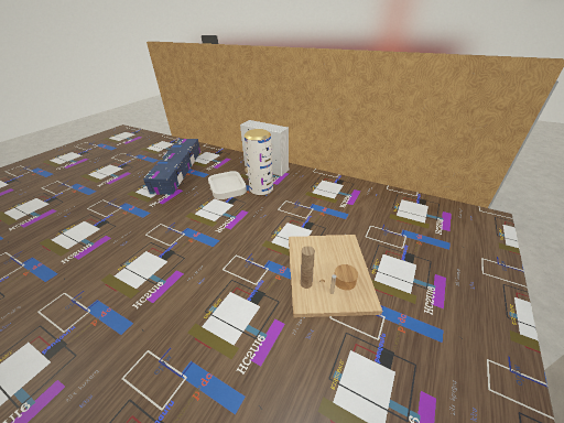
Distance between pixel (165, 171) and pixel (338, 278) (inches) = 17.7
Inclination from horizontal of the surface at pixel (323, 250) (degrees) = 0
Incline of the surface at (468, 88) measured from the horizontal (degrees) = 90
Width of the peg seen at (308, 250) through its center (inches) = 0.7
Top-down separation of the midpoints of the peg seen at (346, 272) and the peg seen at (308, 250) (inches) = 2.2
